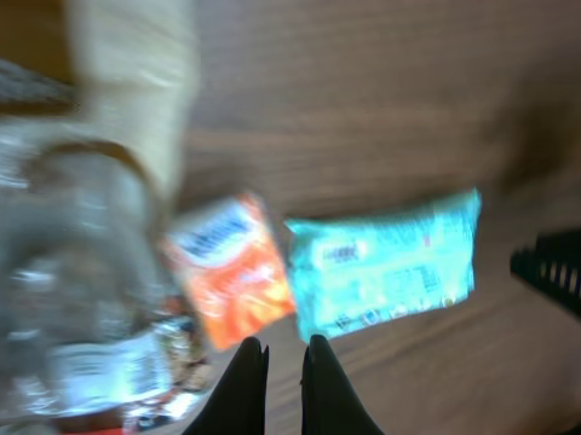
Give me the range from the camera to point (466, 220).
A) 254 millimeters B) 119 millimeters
A
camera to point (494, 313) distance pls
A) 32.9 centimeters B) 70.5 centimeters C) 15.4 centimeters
A
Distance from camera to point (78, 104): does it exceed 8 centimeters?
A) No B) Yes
B
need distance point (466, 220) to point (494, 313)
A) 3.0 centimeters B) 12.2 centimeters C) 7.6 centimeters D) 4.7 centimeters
B
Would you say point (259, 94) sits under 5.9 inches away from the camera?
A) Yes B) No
B
